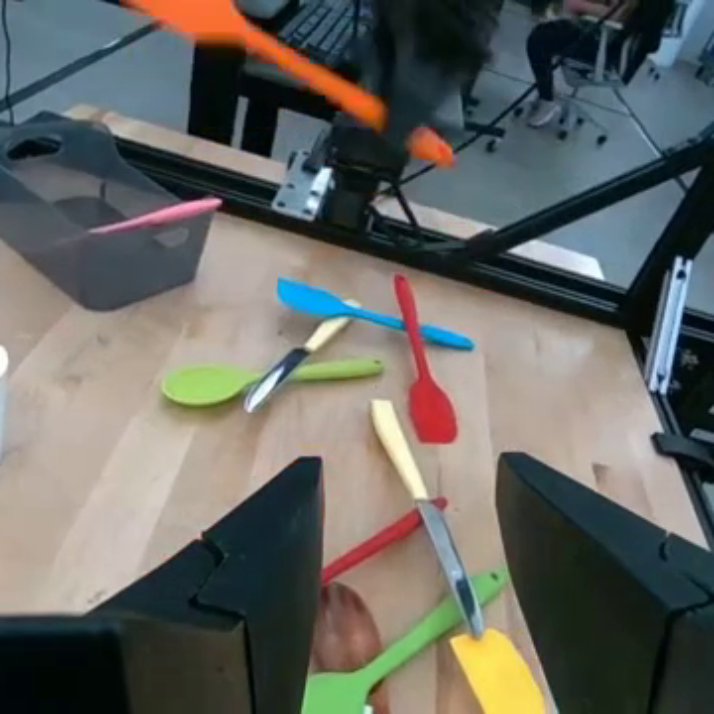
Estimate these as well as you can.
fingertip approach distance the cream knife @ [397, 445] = 350 mm
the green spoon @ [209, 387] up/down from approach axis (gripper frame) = down 131 mm
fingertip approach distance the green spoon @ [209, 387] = 362 mm
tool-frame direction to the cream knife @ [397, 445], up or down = down
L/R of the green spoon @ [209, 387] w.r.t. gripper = left
